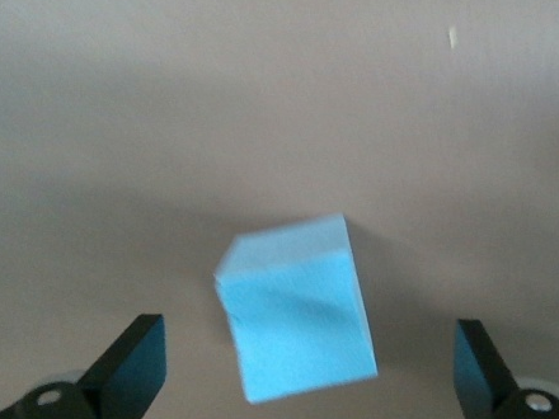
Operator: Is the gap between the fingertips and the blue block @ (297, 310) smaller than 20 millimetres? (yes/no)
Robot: no
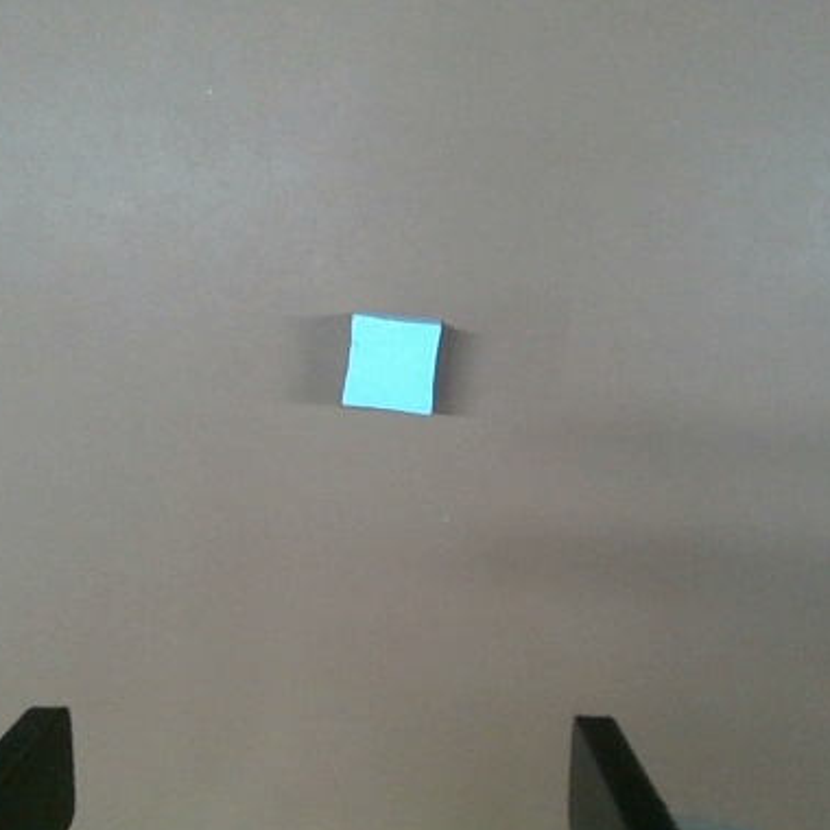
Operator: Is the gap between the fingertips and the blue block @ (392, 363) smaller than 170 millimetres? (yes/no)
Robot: no
